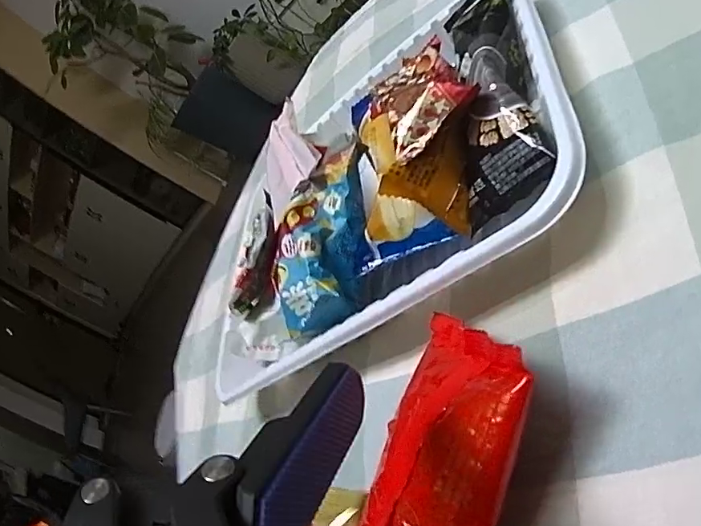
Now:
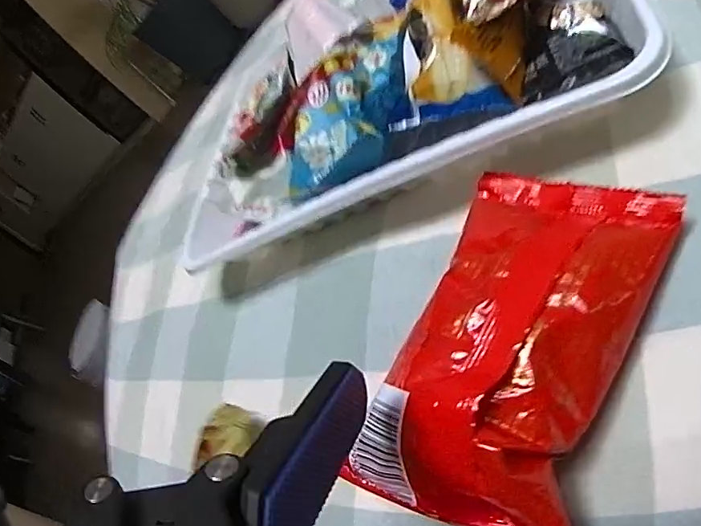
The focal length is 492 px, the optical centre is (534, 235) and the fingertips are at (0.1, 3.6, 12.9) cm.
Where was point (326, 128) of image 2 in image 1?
[301, 278]
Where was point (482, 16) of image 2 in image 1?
[408, 154]
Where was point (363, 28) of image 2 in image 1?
[318, 170]
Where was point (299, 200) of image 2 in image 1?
[296, 340]
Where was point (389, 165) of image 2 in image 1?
[354, 317]
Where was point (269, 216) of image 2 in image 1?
[276, 354]
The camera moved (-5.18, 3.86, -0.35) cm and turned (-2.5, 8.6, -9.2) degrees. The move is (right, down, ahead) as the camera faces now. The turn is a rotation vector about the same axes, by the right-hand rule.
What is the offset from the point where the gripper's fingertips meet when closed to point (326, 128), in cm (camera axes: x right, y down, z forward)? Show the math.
Match in image 1: (301, 278)
Lens distortion: significant, but it mostly cancels in the depth
Without the rotation = (301, 278) rotated by (2.5, -8.6, 9.2) degrees = (201, 212)
Shift in x = 201 − 326 = -125 px
Pixels from centre = 201 − 534 = -333 px
Depth = (focal length × move right − pixels from centre × move ahead) / shift = (492 × (-5.18) − (-333) × (-0.35)) / (-125) = (-2548.56 − 116.55) / (-125) = -2665.11 / (-125) = 21.3 cm
Right of the camera ≈ -9.8 cm
Down from the camera ≈ -5.1 cm
Offset = (right, down, depth) − fingertips = (-9.8, -5.1, 21.3) − (0.1, 3.6, 12.9) = (-9.9, -8.7, 8.4) cm
Between the fingers? no
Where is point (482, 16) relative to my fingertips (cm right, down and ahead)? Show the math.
Match in image 1: (408, 154)
Lens distortion: significant, but it mostly cancels in the depth
Without the rotation = (408, 154) rotated by (2.5, -8.6, 9.2) degrees = (342, 101)
Shift in x = 342 − 482 = -140 px
Pixels from centre = 342 − 534 = -192 px
Depth = (focal length × move right − pixels from centre × move ahead) / shift = (492 × (-5.18) − (-192) × (-0.35)) / (-140) = (-2548.56 − 67.2) / (-140) = -2615.76 / (-140) = 18.7 cm
Right of the camera ≈ -2.1 cm
Down from the camera ≈ -9.0 cm
Offset = (right, down, depth) − fingertips = (-2.1, -9.0, 18.7) − (0.1, 3.6, 12.9) = (-2.2, -12.6, 5.8) cm
Between the fingers? no
